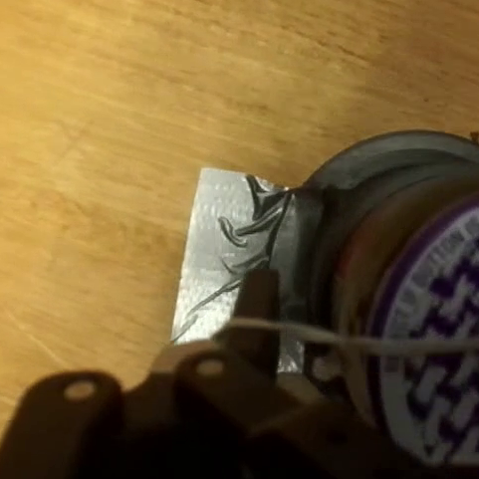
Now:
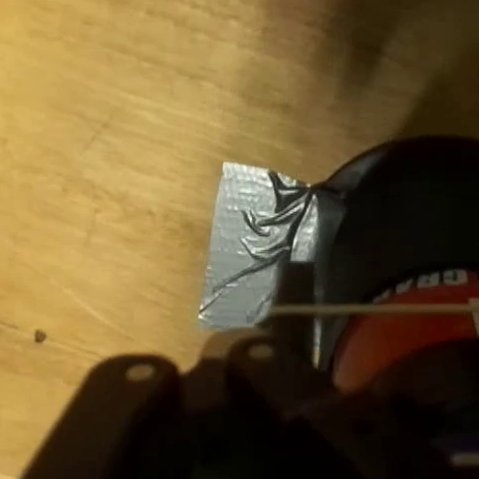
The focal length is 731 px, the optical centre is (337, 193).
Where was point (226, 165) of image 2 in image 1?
[203, 170]
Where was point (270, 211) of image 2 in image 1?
[248, 217]
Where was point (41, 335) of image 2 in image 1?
out of view
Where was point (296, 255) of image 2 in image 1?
[275, 264]
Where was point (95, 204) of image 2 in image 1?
[64, 219]
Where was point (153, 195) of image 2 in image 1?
[127, 206]
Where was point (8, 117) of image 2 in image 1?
out of view
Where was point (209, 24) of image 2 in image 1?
[191, 29]
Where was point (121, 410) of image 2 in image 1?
on the gripper
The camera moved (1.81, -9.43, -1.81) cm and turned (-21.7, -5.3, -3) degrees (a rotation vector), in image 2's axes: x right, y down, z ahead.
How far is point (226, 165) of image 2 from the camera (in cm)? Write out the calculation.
Match in image 1: (203, 170)
Lens distortion: small
Without the rotation = (203, 170) rotated by (21.7, 5.3, 3) degrees = (273, -129)
Shift in y = -129 − 165 = -294 px
Pixels from centre = -129 − 193 = -322 px
Depth = (focal length × move down − pixels from centre × move ahead) ÷ shift = (731 × (-9.43) − (-322) × (-1.81)) ÷ (-294) = (-6893.33 − 582.82) ÷ (-294) = -7476.15 ÷ (-294) = 25.4 cm
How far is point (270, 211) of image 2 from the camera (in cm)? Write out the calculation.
Match in image 1: (248, 217)
Lens distortion: small
Without the rotation = (248, 217) rotated by (21.7, 5.3, 3) degrees = (320, -73)
Shift in y = -73 − 211 = -284 px
Pixels from centre = -73 − 193 = -266 px
Depth = (focal length × move down − pixels from centre × move ahead) ÷ shift = (731 × (-9.43) − (-266) × (-1.81)) ÷ (-284) = (-6893.33 − 481.46) ÷ (-284) = -7374.79 ÷ (-284) = 26.0 cm
